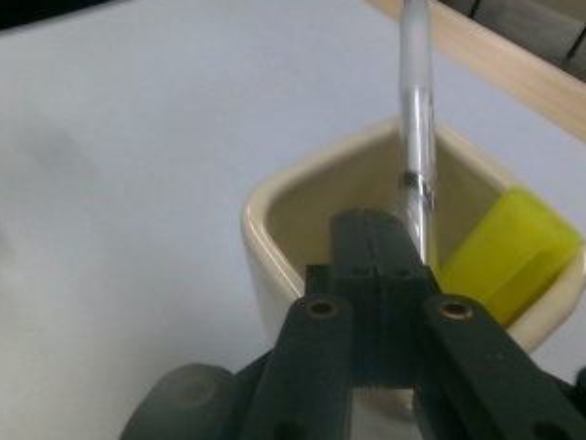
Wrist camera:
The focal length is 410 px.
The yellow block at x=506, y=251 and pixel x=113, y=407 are 181mm apart.
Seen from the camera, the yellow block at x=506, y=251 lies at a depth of 112mm.
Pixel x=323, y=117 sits 303mm from the camera.
